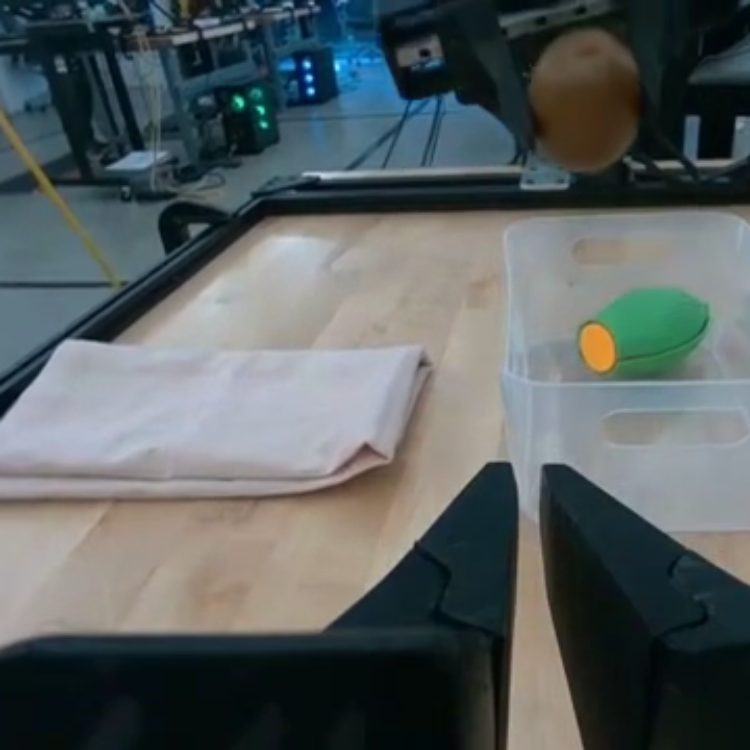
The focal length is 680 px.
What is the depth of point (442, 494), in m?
0.32
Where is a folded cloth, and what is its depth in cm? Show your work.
Pixel: (205, 413)
Edges: (1, 419), (409, 419)
Span in pixels = 409 − 1 = 408 px
Physical span ≈ 22.4 cm
Depth = focal length × physical span / span in pixels = 680 × 22.4 / 408 = 37.3 cm
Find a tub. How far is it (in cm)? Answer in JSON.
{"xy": [673, 396], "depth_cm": 24.8}
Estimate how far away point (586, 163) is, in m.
0.31
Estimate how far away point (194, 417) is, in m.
0.37
